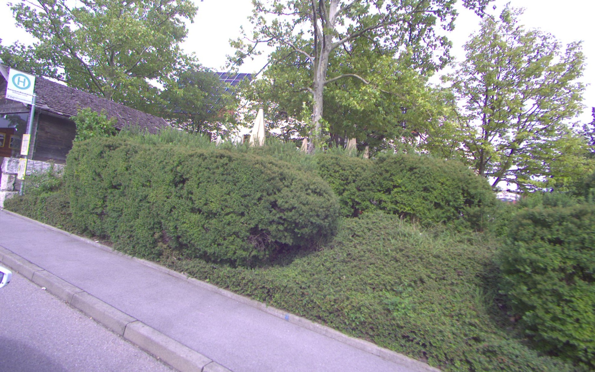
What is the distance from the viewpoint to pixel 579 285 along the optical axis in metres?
2.34

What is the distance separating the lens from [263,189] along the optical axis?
353 centimetres

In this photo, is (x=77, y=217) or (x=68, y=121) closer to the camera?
(x=77, y=217)

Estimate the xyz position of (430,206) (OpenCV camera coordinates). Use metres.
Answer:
(1.94, 0.17, 4.50)

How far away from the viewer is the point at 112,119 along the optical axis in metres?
10.0

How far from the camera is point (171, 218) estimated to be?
4.25 meters

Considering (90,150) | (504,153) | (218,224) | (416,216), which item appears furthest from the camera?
(504,153)

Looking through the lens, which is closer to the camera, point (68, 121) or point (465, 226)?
point (465, 226)

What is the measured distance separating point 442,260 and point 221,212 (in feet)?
8.80

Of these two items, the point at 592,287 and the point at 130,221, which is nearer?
the point at 592,287

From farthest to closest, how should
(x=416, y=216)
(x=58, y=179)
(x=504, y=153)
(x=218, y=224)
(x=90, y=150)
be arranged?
(x=504, y=153) → (x=58, y=179) → (x=90, y=150) → (x=416, y=216) → (x=218, y=224)

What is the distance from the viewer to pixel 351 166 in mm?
5386

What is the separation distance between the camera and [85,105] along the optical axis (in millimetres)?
9810

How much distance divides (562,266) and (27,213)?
9208 mm

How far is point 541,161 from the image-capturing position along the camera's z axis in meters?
11.1

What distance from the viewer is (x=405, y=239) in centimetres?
388

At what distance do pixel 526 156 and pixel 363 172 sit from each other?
900 centimetres

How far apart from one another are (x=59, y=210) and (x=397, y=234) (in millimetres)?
6330

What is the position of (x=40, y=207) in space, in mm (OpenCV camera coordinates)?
(-5432, 261, 6420)

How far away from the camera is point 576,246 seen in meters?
2.28

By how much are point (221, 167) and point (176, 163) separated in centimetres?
81

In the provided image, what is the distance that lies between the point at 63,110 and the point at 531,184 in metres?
14.6

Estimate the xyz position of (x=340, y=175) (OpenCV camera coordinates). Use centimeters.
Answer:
(74, -32, 546)
